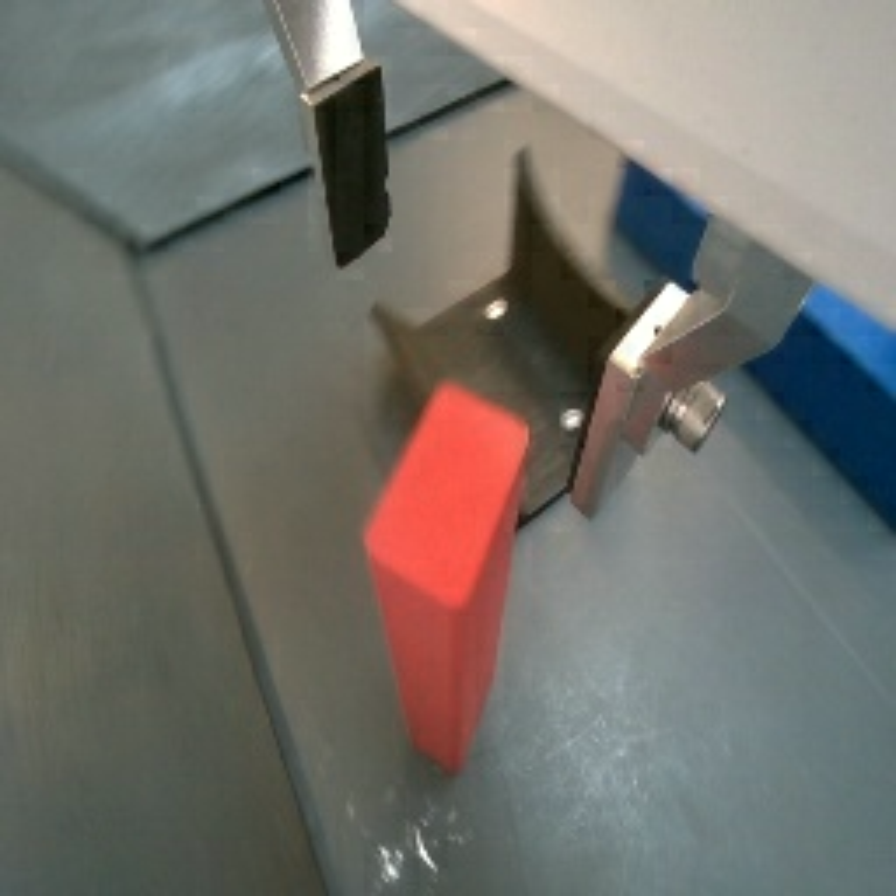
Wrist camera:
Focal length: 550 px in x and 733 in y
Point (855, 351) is 5 centimeters above the table.
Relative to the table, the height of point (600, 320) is 4 centimeters.
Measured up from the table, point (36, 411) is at 6 centimeters.
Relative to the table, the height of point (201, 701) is 3 centimeters.
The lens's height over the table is 26 centimeters.
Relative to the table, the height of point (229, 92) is 4 centimeters.
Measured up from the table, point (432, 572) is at 15 centimeters.
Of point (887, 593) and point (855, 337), point (887, 593) is lower.
